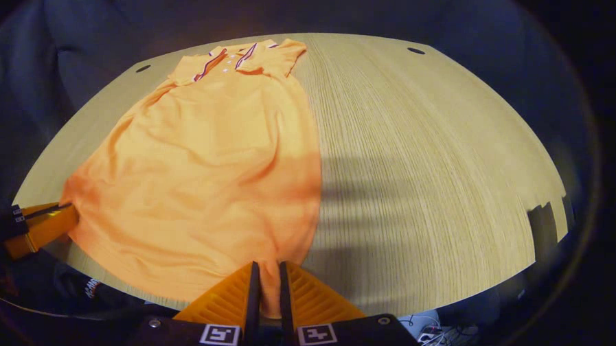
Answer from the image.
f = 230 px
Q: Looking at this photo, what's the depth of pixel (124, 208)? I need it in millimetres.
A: 155 millimetres
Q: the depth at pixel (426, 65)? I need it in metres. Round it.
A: 0.40 metres
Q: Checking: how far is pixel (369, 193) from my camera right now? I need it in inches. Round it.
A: 7 inches
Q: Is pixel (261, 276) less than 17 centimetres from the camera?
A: Yes
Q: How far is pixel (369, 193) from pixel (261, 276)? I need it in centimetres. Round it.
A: 11 centimetres
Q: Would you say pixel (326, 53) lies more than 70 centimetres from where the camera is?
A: No
